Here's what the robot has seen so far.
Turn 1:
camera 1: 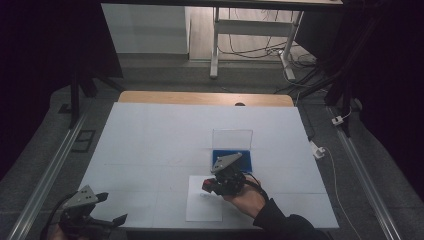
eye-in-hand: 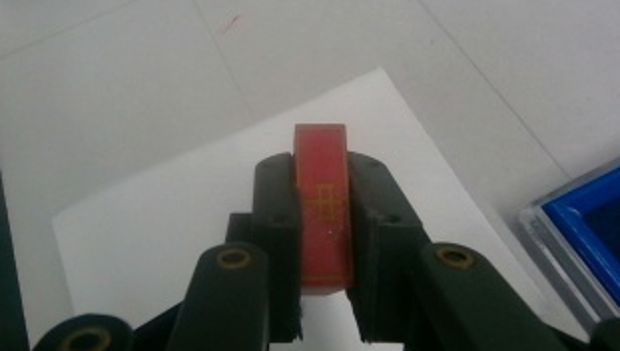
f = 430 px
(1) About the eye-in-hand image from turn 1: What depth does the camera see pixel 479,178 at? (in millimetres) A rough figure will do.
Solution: approximately 163 mm
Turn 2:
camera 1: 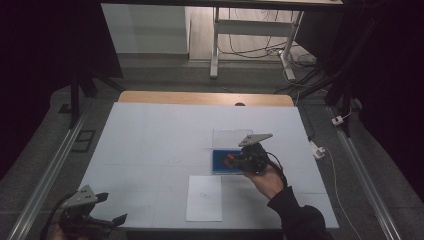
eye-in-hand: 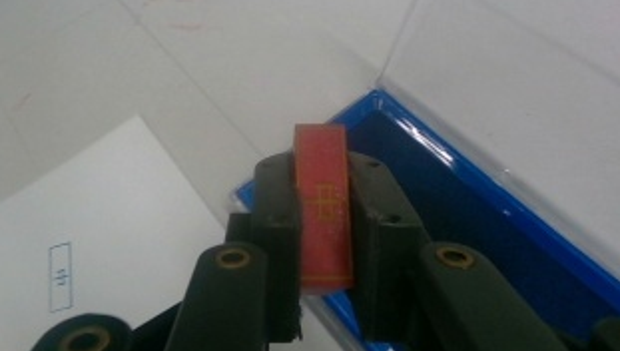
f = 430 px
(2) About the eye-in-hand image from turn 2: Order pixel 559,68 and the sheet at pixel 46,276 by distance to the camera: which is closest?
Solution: the sheet at pixel 46,276
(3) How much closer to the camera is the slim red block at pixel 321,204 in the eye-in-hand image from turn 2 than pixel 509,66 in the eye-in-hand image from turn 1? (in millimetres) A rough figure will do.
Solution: 90 mm
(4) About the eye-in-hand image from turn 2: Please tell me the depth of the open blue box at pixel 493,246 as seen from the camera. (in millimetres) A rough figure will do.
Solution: approximately 166 mm
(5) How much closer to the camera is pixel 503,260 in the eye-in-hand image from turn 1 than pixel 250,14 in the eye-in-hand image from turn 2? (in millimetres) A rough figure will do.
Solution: 101 mm
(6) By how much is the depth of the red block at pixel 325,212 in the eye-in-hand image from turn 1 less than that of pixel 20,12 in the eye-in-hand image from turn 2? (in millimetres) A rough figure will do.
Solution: 173 mm
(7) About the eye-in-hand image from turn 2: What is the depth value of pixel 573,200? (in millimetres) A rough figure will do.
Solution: approximately 189 mm
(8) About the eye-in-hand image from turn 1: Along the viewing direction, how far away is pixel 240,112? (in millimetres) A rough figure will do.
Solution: approximately 179 mm
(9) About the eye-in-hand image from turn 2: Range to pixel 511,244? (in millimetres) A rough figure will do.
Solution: approximately 166 mm
